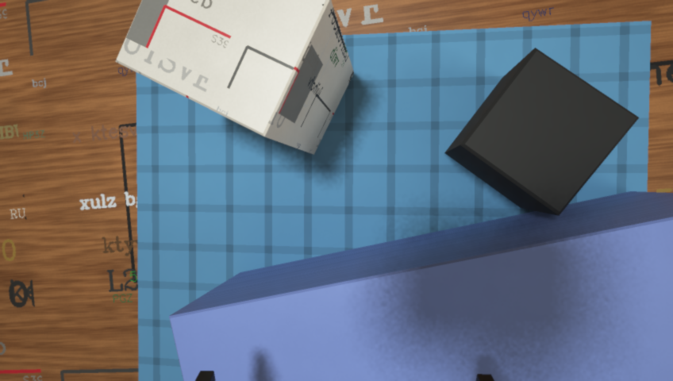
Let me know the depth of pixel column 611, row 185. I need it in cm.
21 centimeters
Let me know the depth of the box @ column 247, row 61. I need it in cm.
14 centimeters
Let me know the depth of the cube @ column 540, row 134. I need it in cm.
16 centimeters
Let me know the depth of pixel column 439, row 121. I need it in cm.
22 centimeters
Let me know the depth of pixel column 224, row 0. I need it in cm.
14 centimeters
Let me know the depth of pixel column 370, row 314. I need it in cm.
15 centimeters
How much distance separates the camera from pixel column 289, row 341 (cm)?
15 centimeters
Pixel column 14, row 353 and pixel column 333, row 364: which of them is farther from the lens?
pixel column 14, row 353
